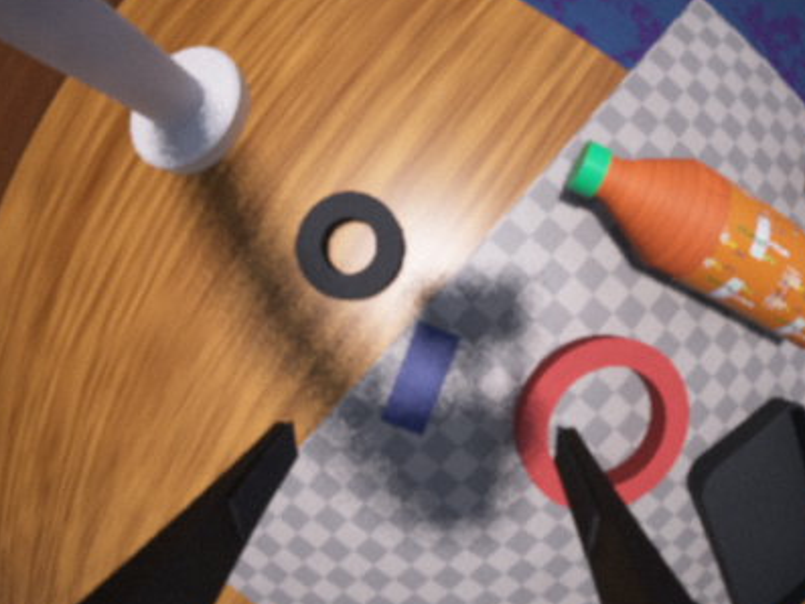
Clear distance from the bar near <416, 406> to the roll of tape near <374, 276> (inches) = 1.1 inches
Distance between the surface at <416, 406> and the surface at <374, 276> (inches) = 3.2 inches
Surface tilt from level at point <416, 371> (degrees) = 0 degrees
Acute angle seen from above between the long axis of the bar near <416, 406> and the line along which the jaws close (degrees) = 69 degrees
